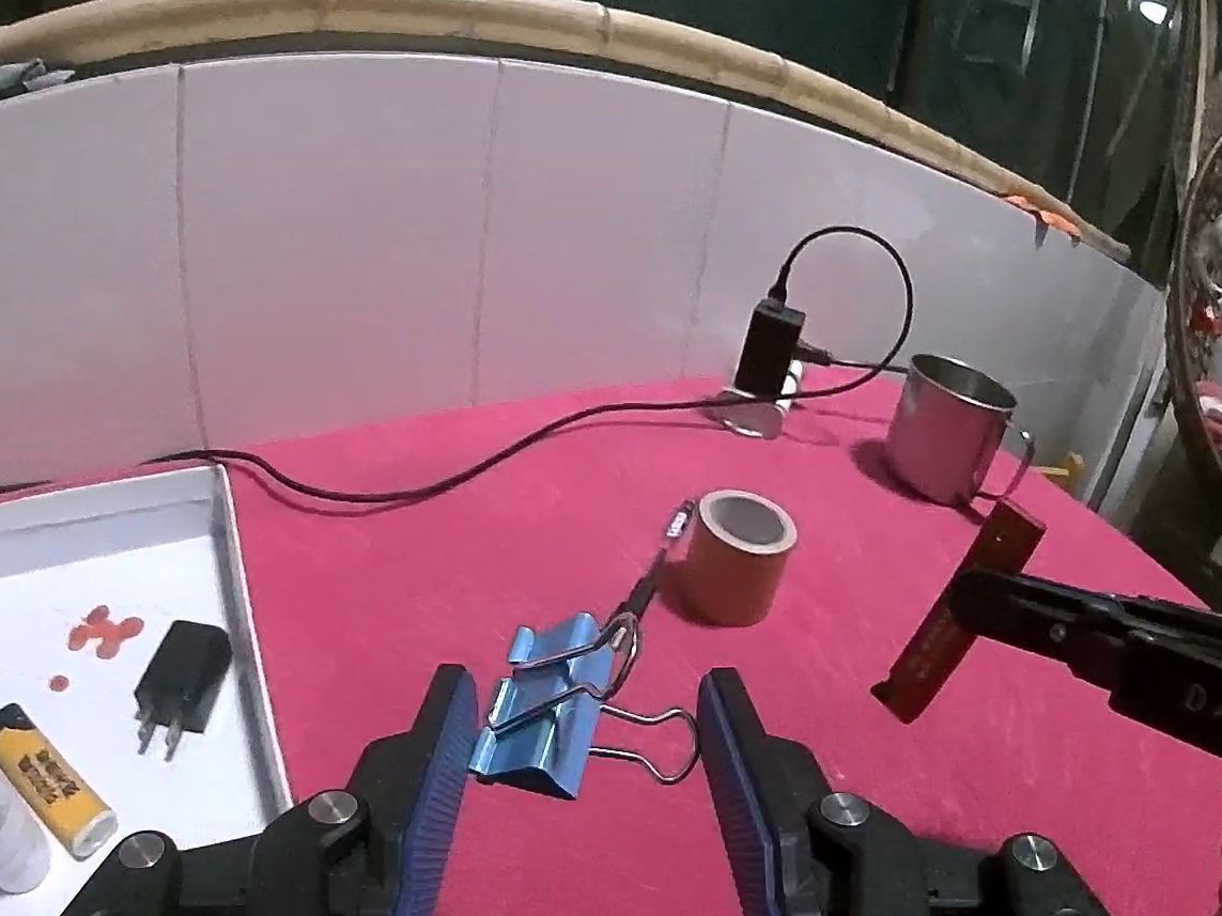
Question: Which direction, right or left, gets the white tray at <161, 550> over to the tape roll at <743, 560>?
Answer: Right

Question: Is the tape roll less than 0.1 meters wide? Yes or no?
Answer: Yes

